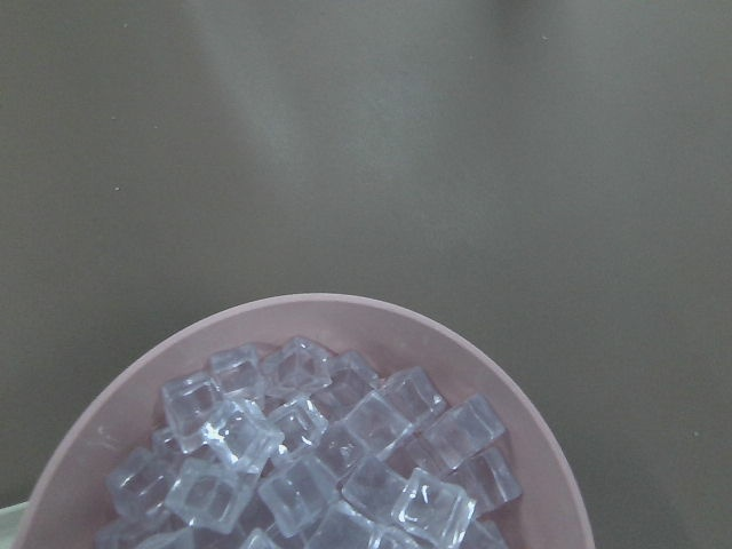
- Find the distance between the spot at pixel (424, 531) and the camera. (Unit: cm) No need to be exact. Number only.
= 22
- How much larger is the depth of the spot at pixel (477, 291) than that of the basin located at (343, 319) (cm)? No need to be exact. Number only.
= 11
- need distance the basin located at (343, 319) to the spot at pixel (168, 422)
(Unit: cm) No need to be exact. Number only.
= 8
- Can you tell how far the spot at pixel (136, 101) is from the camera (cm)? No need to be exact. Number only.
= 37
